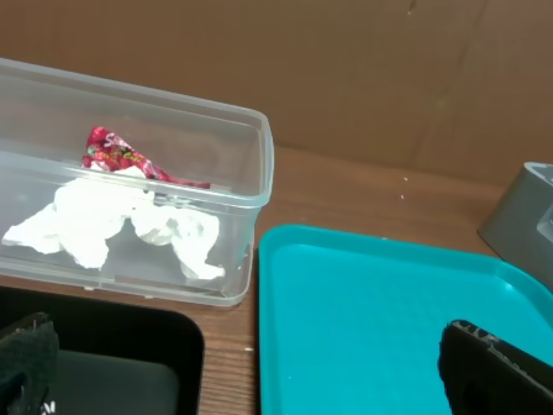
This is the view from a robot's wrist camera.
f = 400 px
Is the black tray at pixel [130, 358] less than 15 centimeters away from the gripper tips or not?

no

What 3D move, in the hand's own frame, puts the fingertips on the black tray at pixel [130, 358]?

left by 7.8 centimeters, down by 13.9 centimeters, forward by 11.6 centimeters

